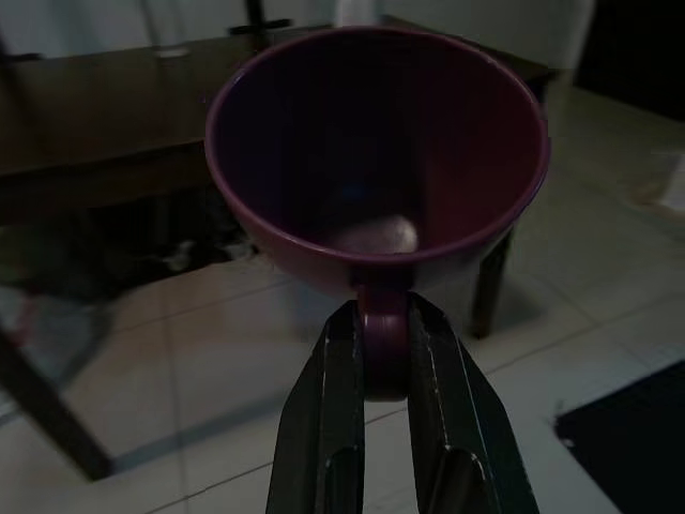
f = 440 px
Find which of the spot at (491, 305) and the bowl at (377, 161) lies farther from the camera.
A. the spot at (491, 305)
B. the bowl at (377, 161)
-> A
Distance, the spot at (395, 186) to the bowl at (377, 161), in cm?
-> 1.2 cm
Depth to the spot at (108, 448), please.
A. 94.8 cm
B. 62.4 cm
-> A
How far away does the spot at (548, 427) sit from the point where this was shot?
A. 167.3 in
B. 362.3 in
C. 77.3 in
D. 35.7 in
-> D
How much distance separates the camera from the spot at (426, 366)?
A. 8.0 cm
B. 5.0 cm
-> A
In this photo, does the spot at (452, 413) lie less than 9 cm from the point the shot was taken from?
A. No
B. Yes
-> B
